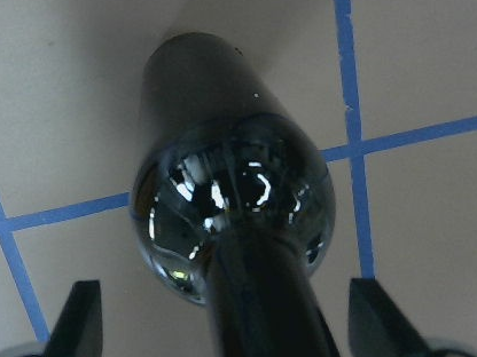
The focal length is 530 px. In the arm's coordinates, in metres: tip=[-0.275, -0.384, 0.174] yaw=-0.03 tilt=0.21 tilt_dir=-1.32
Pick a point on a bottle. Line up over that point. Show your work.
Bottle: at (231, 204)
Where the gripper would land: (184, 114)
Gap right in the picture ≈ 0.004 m
Gap up in the picture ≈ 0.026 m (as if seen from straight overhead; perspective puts the point's pixel below the landing spot)
Picture right, in the arm's axes = (cos(yaw), sin(yaw)) = (cos(-0.03), sin(-0.03)) = (1.000, -0.030)
Picture up, in the arm's axes = (-sin(yaw), cos(yaw)) = (0.030, 1.000)
Move = gap right * picture right + gap up * picture up = 0.004 * (1.000, -0.030) + 0.026 * (0.030, 1.000) = (0.005, 0.026) m
New position = tip + move = (-0.275, -0.384) + (0.005, 0.026) = (-0.270, -0.358) m
Length of the move = sqrt(0.005^2 + 0.026^2) = 0.026 m
Already lined up (within 0.02 m)? 0.026 >= 0.02, so no
